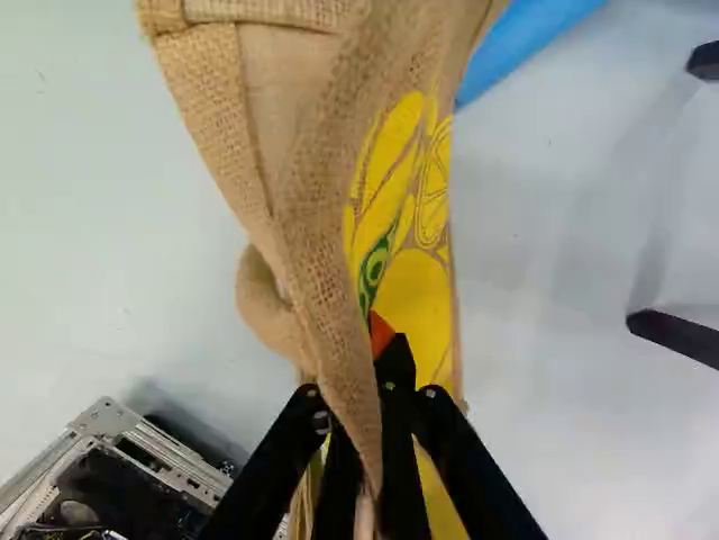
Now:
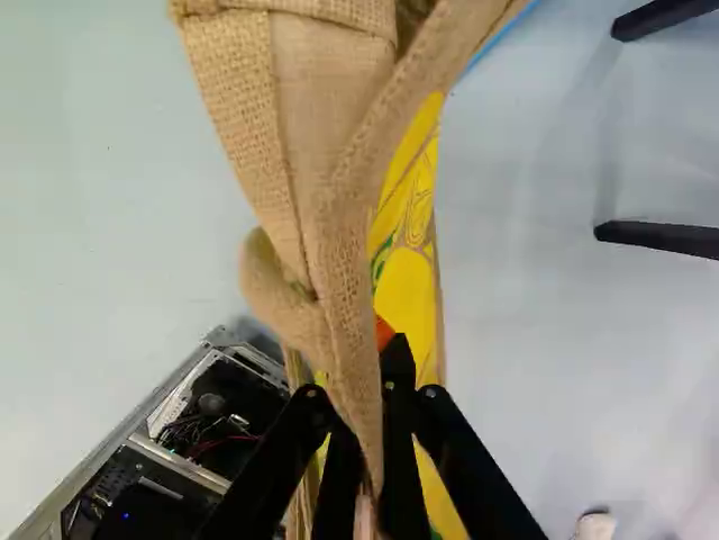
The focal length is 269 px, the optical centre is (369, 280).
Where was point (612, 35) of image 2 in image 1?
[688, 69]
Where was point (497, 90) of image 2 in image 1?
[526, 122]
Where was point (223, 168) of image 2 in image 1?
[124, 181]
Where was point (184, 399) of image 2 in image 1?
[47, 498]
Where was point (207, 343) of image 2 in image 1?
[72, 432]
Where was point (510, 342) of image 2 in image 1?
[501, 442]
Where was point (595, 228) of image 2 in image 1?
[628, 317]
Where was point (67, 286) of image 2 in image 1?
out of view
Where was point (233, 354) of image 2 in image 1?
[117, 442]
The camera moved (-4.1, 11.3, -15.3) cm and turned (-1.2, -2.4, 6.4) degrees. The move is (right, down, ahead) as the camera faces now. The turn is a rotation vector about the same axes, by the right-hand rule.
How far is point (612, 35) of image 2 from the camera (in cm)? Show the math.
Same point in image 1: (688, 69)
Lens distortion: too large to triangulate
Depth by eye ≈ 44.0 cm
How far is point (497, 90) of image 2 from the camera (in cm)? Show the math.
Same point in image 1: (526, 122)
Lens distortion: small
With the camera's turn undone = (526, 122) rotated by (1.2, 2.4, -6.4) degrees = (524, 92)
Disparity in x = 524 - 497 = 27 px
Pixels from centre = 524 - 369 = 155 px
Depth = (focal length * move right - pixels from centre * move ahead) / disparity = (269 * (-4.1) - 155 * (-15.3)) / 27 = (-1102.9 - (-2371.5)) / 27 = 1268.6 / 27 = 47.0 cm
